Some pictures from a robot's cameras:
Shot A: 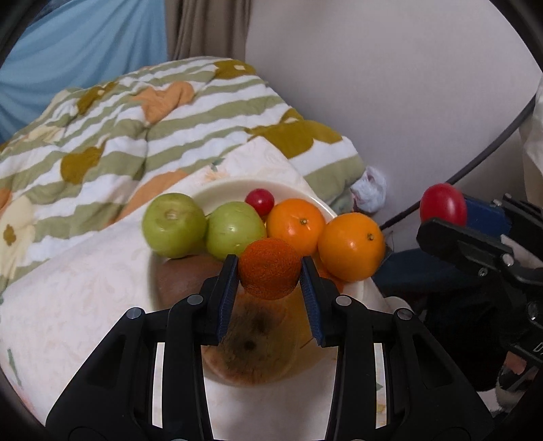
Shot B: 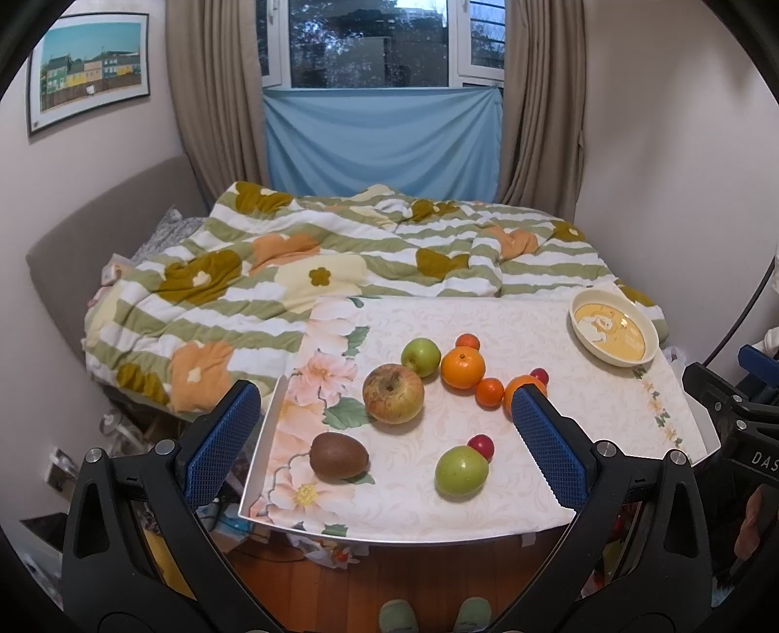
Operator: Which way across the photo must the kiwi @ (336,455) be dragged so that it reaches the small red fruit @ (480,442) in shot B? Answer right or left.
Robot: right
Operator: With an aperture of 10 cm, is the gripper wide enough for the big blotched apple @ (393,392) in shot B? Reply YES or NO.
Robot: YES
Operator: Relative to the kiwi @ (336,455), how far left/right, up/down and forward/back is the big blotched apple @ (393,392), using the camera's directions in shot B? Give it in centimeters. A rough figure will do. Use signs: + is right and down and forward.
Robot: [+6, -6, +4]
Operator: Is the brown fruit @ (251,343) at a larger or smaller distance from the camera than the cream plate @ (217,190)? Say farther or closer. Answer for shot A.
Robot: closer
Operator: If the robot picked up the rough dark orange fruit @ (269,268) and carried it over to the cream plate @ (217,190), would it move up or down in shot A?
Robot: up
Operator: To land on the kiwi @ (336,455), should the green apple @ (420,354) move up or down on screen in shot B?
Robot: down
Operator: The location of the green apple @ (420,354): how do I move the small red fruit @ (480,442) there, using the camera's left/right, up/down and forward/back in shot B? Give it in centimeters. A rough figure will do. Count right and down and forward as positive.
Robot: [-6, -9, +8]
